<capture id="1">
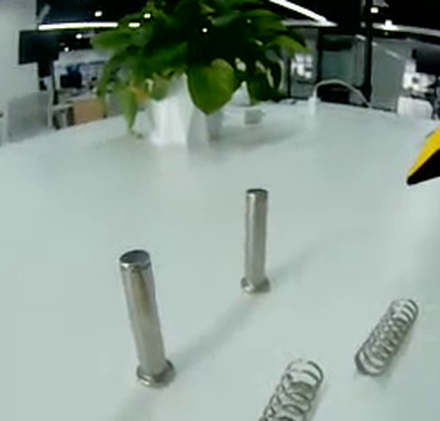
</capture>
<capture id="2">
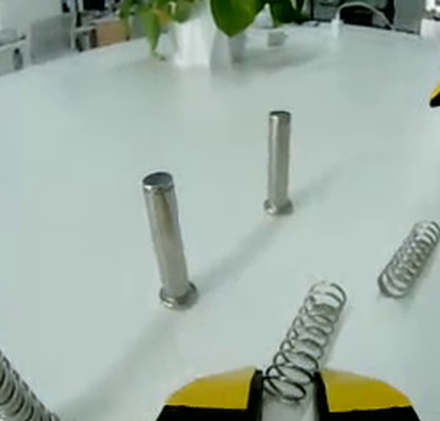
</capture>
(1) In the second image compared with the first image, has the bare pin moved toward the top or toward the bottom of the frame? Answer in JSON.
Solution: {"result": "toward the top"}
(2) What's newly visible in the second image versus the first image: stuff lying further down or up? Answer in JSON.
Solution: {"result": "down"}
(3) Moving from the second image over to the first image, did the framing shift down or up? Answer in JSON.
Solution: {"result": "up"}
